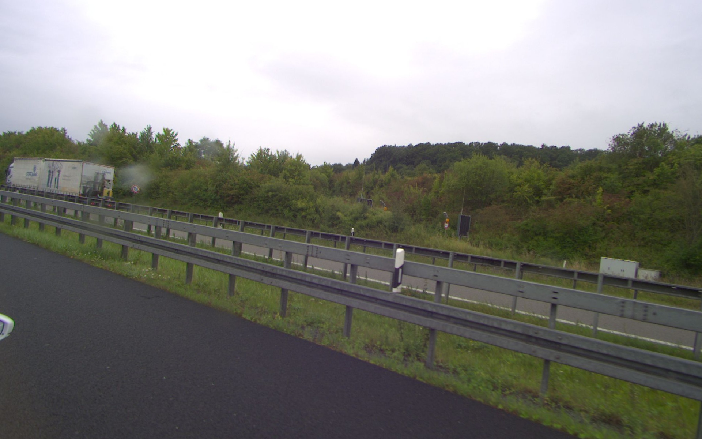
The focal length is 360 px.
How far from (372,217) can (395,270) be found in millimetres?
19520

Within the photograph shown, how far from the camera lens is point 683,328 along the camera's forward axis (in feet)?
10.9

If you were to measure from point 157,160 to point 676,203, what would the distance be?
51563 mm

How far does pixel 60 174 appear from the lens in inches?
1284

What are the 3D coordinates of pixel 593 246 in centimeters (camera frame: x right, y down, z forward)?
(2336, 160, 3500)

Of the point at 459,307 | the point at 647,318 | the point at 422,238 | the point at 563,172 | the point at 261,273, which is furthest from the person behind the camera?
the point at 563,172

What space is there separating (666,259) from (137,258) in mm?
38301

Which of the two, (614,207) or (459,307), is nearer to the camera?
(459,307)

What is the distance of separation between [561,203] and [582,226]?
8.39 metres

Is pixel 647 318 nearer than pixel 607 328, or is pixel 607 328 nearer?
pixel 647 318

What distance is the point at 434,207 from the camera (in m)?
54.7

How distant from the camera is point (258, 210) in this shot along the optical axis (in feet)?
100

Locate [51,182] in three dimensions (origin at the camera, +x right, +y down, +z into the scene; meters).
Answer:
(-28.01, -4.17, 33.59)

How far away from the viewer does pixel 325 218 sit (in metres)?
26.4

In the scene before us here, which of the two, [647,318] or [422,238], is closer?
[647,318]

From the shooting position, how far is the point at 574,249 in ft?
117

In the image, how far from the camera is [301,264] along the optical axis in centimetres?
1081

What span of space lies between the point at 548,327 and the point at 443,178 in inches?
2340

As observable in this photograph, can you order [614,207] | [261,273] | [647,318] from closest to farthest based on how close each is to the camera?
1. [647,318]
2. [261,273]
3. [614,207]

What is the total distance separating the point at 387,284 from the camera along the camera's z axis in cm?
906

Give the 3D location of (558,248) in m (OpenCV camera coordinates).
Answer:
(20.40, 1.88, 35.67)

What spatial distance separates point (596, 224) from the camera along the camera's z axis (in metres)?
38.1

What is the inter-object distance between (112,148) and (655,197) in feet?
202
